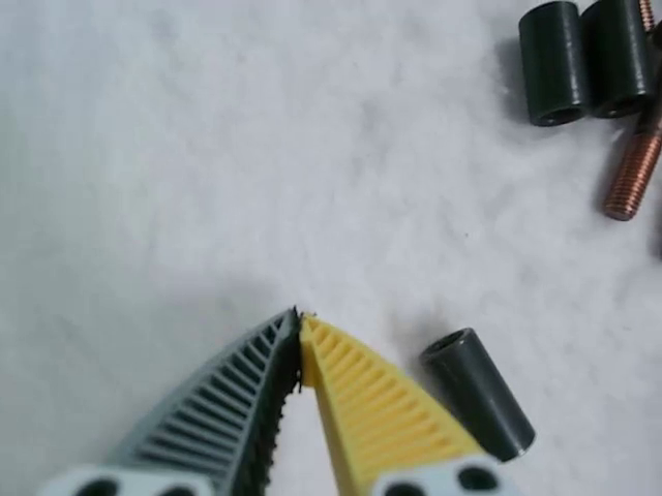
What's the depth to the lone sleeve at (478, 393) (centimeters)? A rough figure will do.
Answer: 13 cm.
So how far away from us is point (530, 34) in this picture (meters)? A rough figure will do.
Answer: 0.15 m.
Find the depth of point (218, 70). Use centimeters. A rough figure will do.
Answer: 15 cm.
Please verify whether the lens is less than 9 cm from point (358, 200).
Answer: No.
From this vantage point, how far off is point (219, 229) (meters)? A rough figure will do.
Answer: 0.15 m.
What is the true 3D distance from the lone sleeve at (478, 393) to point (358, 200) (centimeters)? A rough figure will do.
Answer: 7 cm.
